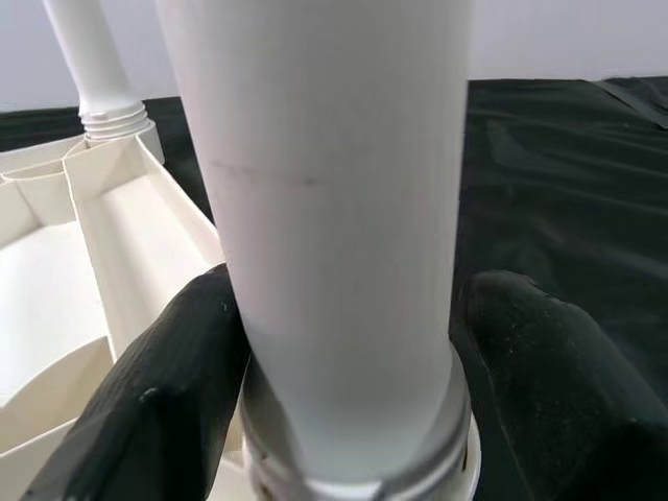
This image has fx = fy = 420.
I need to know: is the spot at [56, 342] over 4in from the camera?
Yes
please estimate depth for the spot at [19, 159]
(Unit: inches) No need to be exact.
13in
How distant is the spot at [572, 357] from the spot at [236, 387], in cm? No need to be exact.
5cm
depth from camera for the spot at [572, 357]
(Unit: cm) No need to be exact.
6cm
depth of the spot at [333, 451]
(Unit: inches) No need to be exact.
3in
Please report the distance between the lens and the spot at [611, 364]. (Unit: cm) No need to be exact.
6cm
